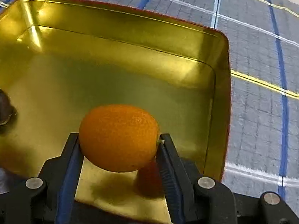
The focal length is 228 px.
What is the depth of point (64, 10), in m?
0.24
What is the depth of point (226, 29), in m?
0.28
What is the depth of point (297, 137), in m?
0.18
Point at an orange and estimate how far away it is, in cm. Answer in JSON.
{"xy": [119, 138], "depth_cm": 10.1}
